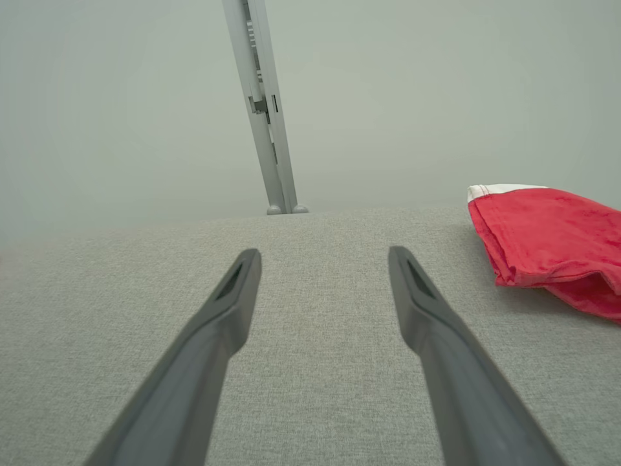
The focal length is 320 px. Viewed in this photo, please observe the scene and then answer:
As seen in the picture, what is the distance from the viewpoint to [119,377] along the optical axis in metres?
0.260

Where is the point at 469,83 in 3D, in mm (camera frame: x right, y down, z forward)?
(310, -291, 611)

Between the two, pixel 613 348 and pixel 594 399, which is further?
pixel 613 348

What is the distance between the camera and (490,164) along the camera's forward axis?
686 mm

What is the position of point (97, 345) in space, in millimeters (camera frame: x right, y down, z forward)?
(-195, 103, 291)

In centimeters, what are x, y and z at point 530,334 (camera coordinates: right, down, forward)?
(17.0, 7.9, 24.4)

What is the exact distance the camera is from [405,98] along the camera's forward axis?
0.641 meters

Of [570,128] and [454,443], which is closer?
[454,443]

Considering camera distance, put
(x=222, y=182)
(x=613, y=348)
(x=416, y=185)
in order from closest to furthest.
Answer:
(x=613, y=348)
(x=416, y=185)
(x=222, y=182)

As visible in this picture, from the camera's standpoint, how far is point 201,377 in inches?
2.62

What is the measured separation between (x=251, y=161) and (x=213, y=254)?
1.359ft

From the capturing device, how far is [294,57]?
24.78 inches

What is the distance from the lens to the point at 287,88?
26.01 inches

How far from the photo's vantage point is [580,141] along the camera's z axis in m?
0.641

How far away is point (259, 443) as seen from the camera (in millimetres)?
205

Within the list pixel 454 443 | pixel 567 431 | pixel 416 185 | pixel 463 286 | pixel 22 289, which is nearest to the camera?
pixel 454 443

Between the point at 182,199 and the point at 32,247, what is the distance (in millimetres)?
361

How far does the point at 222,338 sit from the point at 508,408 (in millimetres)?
62

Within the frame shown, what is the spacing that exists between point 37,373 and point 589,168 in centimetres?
96.0

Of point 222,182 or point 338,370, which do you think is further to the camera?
point 222,182

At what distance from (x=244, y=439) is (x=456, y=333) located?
0.191m

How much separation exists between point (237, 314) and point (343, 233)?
1.082 ft

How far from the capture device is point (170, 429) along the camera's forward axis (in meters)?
0.056
